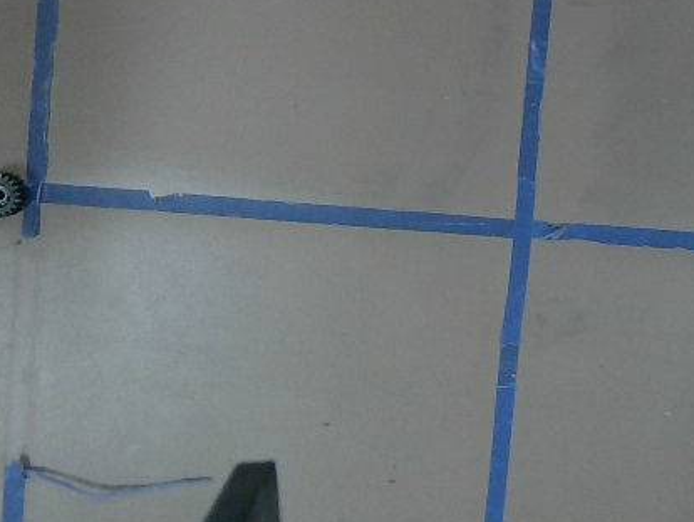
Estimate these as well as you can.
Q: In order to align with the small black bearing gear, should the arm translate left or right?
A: left
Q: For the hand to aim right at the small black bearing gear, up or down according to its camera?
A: up
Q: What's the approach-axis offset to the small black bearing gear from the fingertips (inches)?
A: 8.9 inches
